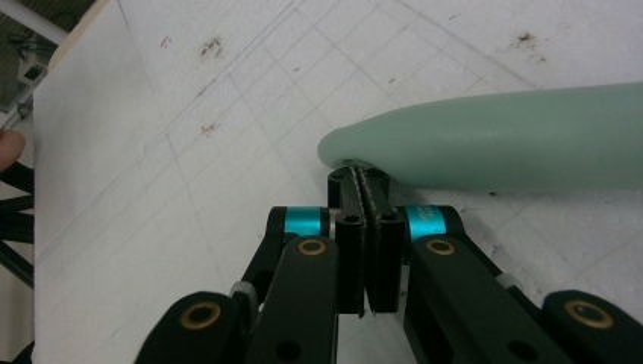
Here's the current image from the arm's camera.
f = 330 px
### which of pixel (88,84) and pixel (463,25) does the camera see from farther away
pixel (88,84)

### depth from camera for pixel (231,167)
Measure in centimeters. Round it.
15

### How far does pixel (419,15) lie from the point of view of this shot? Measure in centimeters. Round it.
13

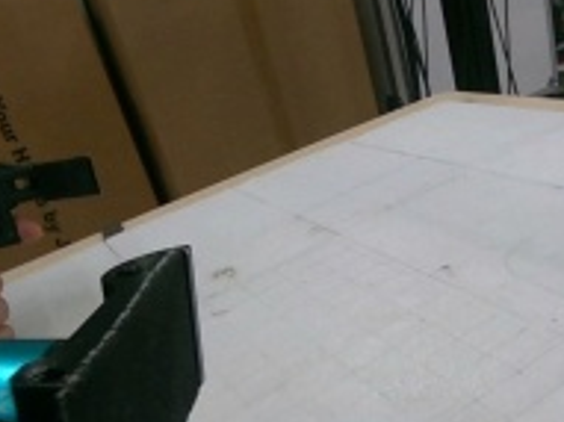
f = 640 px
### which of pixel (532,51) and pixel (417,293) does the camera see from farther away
pixel (532,51)

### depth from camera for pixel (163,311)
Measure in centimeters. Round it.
9

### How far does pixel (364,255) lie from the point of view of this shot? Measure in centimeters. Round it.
40

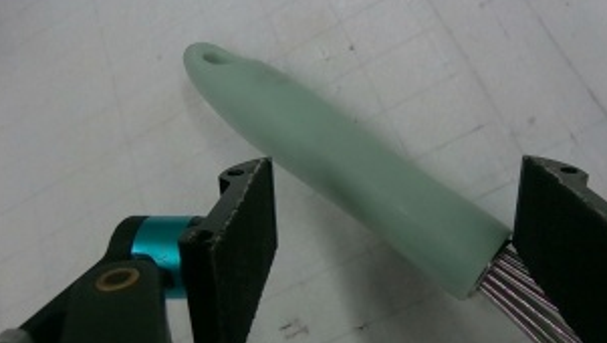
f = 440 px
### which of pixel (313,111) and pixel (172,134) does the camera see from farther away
pixel (172,134)

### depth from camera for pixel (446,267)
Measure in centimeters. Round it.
11

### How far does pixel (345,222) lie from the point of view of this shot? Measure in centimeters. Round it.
14

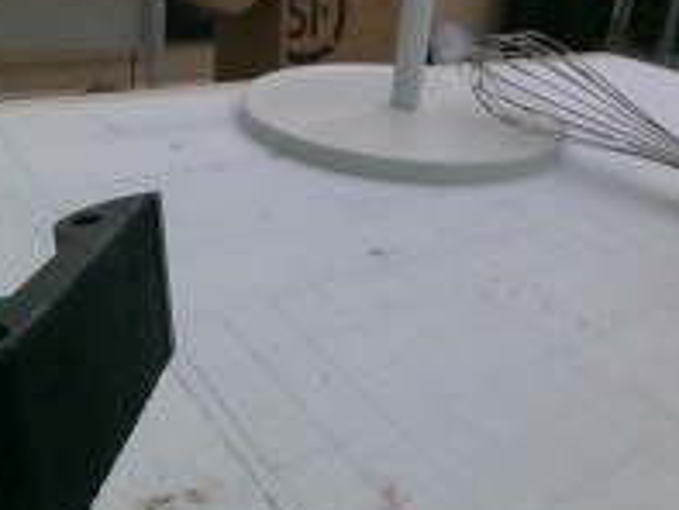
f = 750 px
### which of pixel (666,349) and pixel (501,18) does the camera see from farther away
pixel (501,18)

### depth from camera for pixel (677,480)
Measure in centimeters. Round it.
21

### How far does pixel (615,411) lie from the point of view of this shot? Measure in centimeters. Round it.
24

